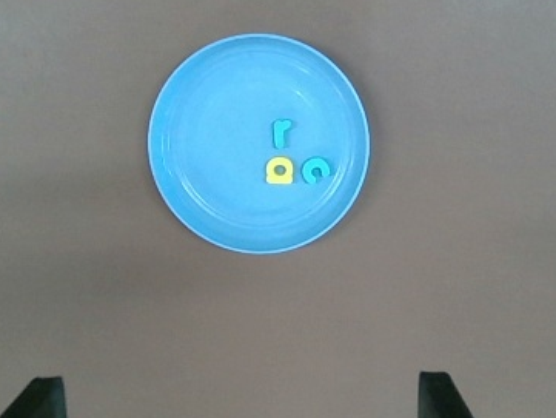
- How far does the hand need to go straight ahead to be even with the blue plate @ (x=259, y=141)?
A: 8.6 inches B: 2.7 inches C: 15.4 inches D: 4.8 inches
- C
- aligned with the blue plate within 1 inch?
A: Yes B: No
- B
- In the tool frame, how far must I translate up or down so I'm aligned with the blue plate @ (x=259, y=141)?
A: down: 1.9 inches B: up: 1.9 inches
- B
